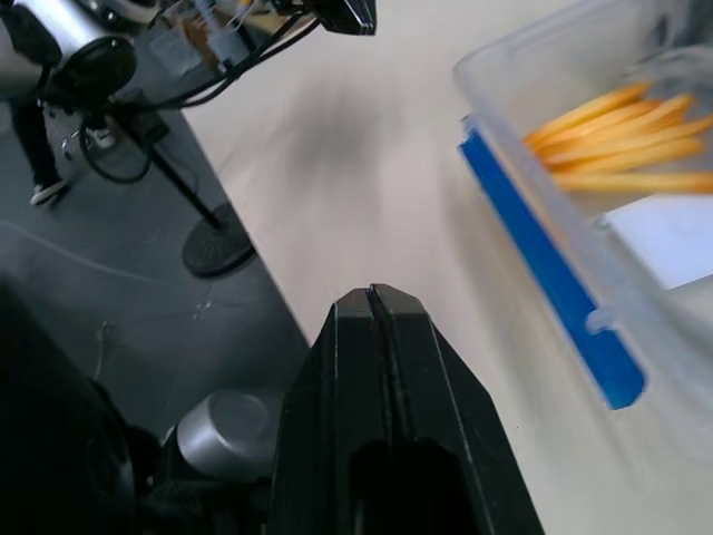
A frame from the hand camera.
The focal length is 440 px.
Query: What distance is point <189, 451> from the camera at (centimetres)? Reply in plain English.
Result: Maybe 37.8 cm.
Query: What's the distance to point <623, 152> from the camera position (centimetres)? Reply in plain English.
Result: Estimated at 23.8 cm.
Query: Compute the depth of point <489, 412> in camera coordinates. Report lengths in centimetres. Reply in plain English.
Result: 6.3 cm or so.
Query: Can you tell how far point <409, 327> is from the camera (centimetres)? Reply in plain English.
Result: Roughly 7.2 cm.
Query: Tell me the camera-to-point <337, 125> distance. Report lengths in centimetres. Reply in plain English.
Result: I'd say 41.9 cm.
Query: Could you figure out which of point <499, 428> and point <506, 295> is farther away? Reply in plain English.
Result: Point <506, 295>, it's more distant.
